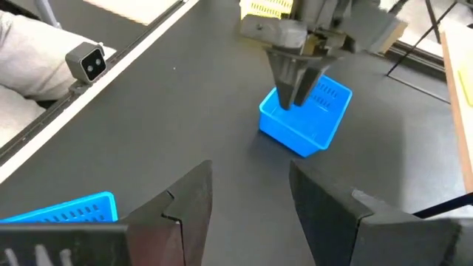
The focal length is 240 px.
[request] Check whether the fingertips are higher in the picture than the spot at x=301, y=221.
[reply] yes
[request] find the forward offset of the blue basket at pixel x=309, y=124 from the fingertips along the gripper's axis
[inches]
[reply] about 12.2 inches
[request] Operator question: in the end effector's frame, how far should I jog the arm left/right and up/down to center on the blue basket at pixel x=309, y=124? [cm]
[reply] right: 11.9 centimeters, down: 8.3 centimeters
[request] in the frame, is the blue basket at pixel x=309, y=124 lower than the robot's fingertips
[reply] no
